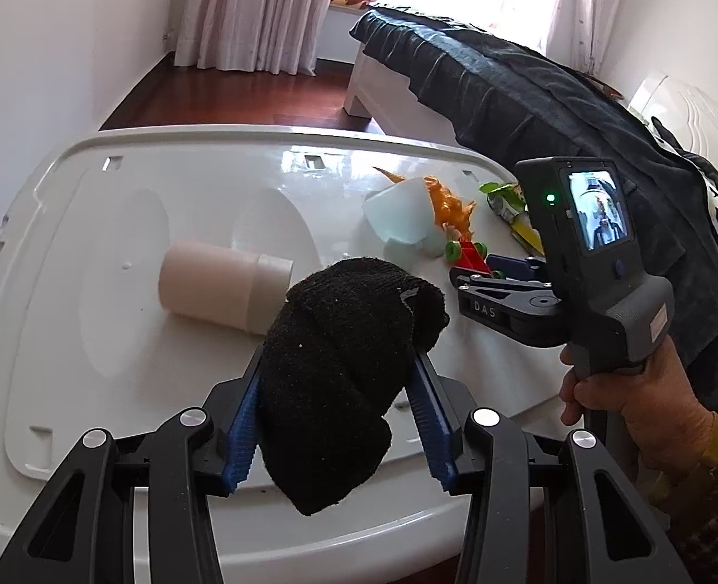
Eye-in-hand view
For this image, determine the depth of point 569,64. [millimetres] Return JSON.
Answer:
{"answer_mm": 2013}
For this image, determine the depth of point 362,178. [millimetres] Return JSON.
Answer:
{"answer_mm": 364}
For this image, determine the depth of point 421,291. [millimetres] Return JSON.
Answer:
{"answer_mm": 124}
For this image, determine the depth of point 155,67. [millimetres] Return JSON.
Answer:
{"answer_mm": 1200}
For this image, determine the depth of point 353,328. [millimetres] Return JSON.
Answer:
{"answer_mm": 105}
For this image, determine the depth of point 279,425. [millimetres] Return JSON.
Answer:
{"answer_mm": 94}
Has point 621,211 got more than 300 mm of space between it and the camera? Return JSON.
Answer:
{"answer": false}
